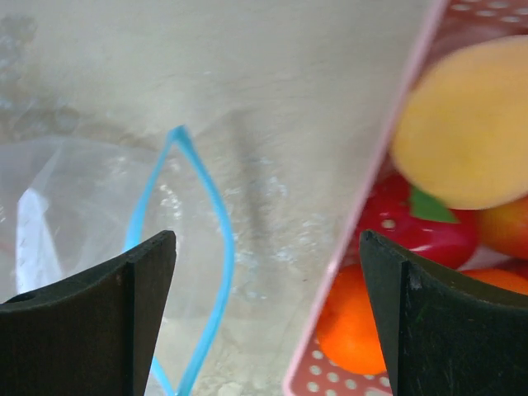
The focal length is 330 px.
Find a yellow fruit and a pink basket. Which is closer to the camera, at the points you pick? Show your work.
Yellow fruit: at (459, 146), depth: about 14.0 cm
Pink basket: at (455, 24), depth: about 21.2 cm
Comparison: 14.0 < 21.2
Closer: yellow fruit
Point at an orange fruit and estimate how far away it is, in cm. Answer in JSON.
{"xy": [347, 333], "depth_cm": 22.0}
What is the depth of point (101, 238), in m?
0.337
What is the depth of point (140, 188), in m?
0.308
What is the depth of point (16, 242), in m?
0.367
